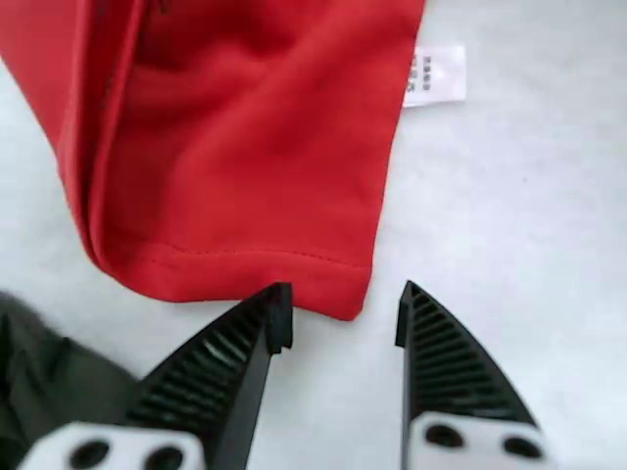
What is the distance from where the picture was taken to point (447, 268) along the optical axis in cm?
13.6

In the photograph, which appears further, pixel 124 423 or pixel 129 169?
pixel 129 169

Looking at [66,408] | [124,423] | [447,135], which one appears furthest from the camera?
[66,408]

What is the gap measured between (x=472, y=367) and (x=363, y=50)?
8.3 centimetres

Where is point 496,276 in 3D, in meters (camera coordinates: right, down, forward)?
(0.056, 0.013, 0.135)

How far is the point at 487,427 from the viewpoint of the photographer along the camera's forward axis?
7.6cm

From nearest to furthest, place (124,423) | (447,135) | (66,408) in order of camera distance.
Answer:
(124,423) → (447,135) → (66,408)

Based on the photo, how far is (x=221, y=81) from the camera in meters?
0.125

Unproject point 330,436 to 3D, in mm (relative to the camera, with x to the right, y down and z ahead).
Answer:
(6, 74, 163)

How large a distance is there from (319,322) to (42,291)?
10.2 centimetres

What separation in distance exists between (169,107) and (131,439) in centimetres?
9.0

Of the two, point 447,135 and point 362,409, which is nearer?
point 447,135

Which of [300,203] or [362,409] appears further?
[362,409]

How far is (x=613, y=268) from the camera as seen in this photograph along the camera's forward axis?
0.421 feet

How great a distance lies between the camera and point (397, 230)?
0.443 ft

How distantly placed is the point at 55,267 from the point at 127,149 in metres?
0.059

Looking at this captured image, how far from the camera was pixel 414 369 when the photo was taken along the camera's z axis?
0.093m

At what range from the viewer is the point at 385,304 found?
0.143 m

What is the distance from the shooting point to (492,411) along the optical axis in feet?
0.265

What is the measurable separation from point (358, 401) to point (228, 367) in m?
0.077

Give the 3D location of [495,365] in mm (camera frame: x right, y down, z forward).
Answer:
(38, 28, 93)

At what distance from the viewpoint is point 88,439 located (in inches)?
2.87
